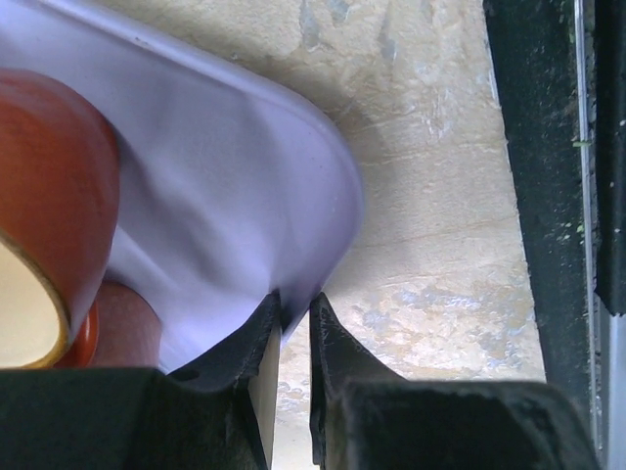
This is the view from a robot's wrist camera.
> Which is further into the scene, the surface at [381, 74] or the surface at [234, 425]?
The surface at [381, 74]
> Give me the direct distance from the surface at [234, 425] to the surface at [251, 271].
0.088 m
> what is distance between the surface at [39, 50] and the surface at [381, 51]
0.083 m
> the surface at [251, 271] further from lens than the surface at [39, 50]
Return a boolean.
True
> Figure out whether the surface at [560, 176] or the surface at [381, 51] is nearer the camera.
The surface at [381, 51]
